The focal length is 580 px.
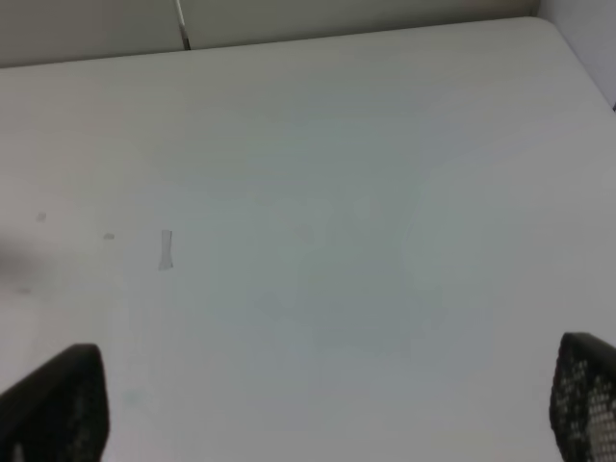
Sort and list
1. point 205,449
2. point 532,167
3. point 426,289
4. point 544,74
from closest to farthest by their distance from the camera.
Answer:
point 205,449 < point 426,289 < point 532,167 < point 544,74

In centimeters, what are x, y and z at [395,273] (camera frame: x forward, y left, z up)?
(44.8, -6.5, -3.2)

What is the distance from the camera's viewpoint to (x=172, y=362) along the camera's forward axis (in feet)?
1.333

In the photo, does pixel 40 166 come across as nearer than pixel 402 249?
No

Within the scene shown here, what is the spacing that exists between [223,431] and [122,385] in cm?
7.8

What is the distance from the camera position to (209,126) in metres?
0.570

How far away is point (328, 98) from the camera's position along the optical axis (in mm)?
593

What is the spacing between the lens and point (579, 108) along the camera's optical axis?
0.572m

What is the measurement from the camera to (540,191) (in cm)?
50.1

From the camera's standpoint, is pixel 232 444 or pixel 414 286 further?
pixel 414 286

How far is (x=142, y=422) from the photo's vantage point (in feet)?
1.245

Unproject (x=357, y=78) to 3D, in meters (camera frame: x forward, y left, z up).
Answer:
(0.614, -0.049, 0.161)

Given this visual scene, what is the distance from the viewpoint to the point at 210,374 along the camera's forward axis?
399 mm

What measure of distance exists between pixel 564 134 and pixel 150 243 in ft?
1.261

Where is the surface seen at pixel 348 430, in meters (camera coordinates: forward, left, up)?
(0.372, -0.024, -0.125)

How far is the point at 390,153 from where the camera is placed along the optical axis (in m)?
0.537

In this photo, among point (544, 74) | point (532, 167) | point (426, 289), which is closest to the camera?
point (426, 289)

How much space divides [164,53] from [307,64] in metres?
0.162

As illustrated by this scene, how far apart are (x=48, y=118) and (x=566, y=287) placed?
1.618ft

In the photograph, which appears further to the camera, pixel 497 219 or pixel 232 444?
pixel 497 219

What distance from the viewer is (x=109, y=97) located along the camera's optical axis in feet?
1.975

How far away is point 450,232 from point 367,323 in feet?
0.364

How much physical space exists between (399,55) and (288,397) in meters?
0.407
